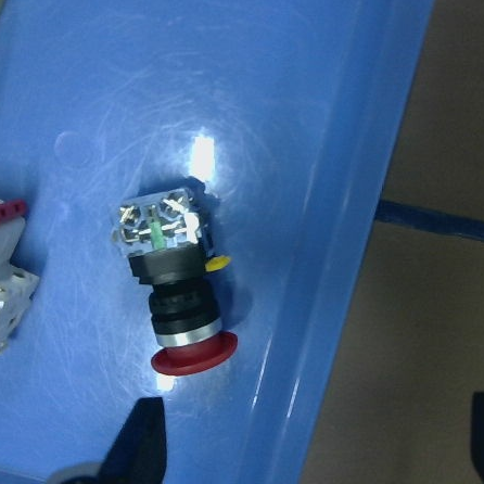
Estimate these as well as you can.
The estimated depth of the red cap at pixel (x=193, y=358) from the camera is 7.9 in.
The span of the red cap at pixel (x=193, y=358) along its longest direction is 1.4 in.
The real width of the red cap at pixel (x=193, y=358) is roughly 0.4 in.
